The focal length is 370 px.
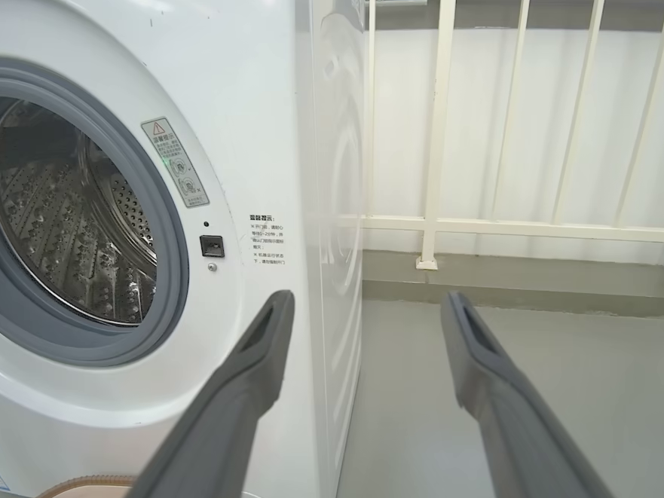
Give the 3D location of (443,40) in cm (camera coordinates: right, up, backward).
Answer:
(31.0, 58.0, -103.9)

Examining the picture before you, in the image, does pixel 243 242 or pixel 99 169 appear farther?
pixel 99 169

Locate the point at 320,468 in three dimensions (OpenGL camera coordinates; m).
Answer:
(-0.015, -0.278, -0.451)

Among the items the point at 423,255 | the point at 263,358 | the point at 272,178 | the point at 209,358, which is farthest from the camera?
the point at 423,255

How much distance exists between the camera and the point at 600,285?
1139 millimetres

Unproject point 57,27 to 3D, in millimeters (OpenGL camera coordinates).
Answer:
(-232, 188, -329)

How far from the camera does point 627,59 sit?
3.428 feet

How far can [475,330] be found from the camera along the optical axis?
0.092 m

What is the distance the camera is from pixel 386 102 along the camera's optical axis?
124.3cm

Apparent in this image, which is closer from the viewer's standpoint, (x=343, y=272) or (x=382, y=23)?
(x=343, y=272)

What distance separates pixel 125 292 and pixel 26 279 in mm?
238

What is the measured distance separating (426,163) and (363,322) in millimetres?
588

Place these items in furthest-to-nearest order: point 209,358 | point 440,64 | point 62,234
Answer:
point 440,64, point 62,234, point 209,358

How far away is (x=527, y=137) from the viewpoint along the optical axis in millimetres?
1191

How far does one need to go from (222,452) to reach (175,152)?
0.335 m

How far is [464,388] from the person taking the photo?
0.278 ft

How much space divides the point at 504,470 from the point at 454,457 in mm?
723

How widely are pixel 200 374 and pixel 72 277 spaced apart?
424 mm

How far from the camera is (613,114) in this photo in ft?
3.599

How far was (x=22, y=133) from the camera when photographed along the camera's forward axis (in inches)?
23.53

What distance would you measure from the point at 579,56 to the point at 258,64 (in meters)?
1.210

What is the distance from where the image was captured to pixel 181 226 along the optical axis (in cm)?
37.8

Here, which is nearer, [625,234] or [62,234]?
[62,234]
